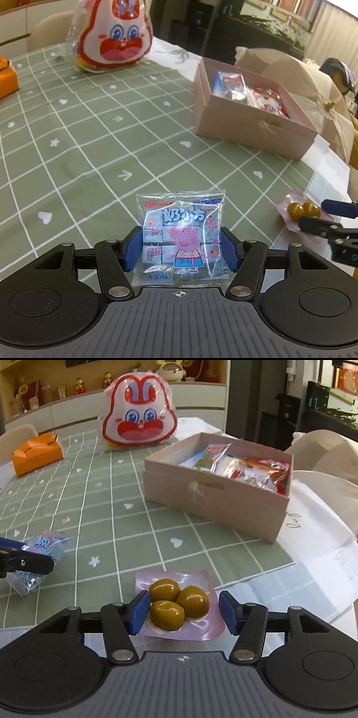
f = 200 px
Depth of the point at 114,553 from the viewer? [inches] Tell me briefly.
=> 9.1 inches.
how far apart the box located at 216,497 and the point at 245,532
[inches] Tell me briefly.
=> Looks like 2.3 inches.
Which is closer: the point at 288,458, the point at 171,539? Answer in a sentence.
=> Pretty sure it's the point at 171,539.
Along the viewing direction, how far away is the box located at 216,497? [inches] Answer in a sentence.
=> It's about 9.6 inches away.
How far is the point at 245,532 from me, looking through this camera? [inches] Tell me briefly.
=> 10.0 inches from the camera.
